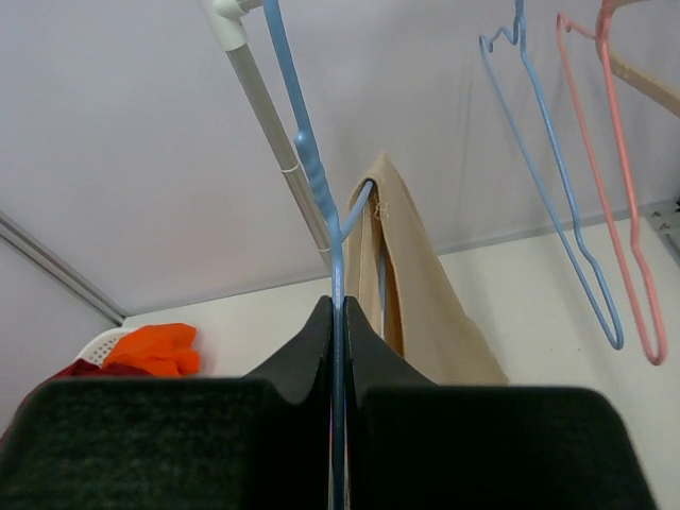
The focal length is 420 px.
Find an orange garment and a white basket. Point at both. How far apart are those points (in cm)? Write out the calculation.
Orange garment: pixel (159, 350), depth: about 73.4 cm
White basket: pixel (102, 344), depth: about 84.1 cm
Offset across the image: about 16.7 cm
Depth offset = 84.1 - 73.4 = 10.7 cm
Total distance = sqrt(offset across the image^2 + depth offset^2) = sqrt(16.7^2 + 10.7^2) = 19.8 cm
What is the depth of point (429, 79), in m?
0.569
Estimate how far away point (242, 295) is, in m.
0.889
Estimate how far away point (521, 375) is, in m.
0.597
